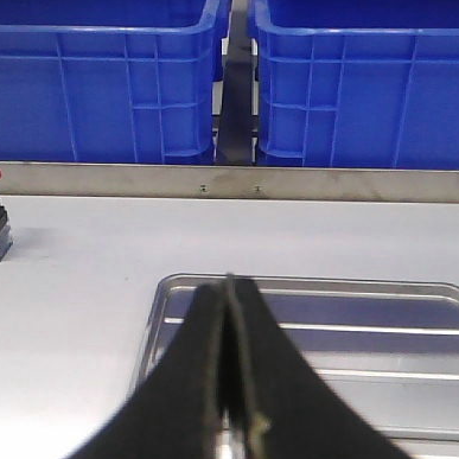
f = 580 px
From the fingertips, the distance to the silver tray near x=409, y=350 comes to 30 cm.
